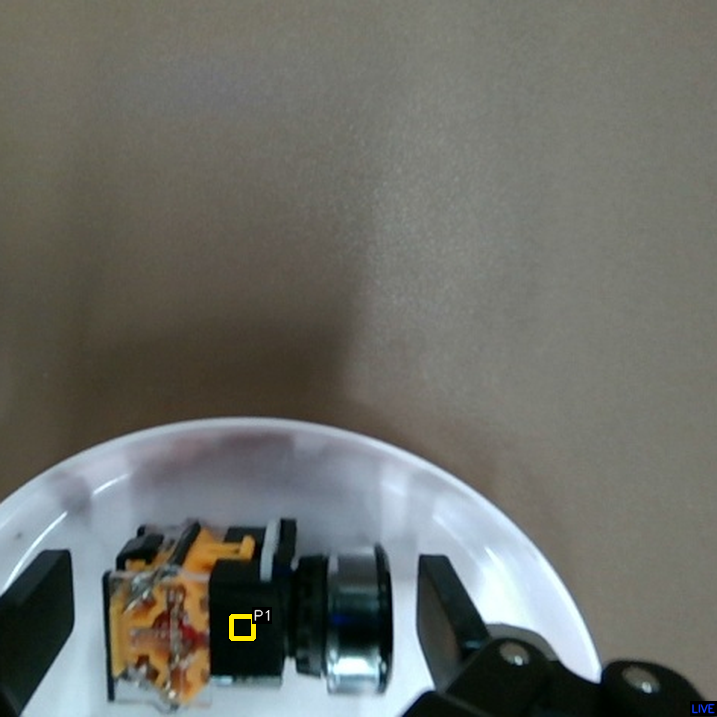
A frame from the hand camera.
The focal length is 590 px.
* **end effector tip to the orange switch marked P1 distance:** 3 centimeters
